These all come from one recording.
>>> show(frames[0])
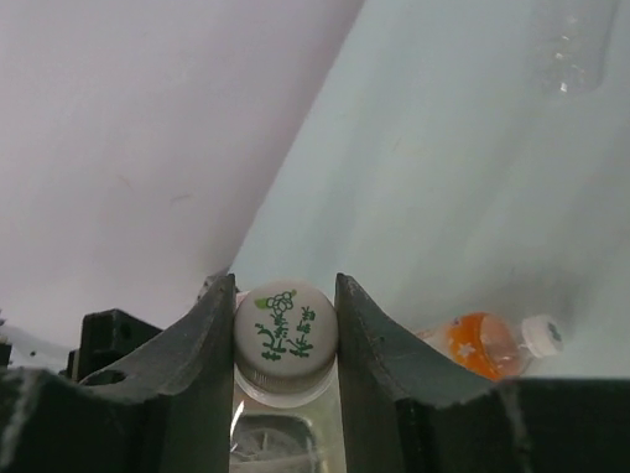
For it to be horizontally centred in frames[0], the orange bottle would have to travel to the left.
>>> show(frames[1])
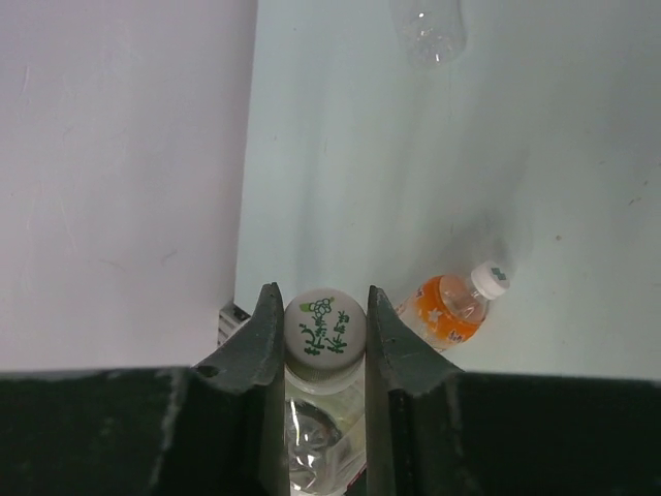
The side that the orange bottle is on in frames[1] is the right.
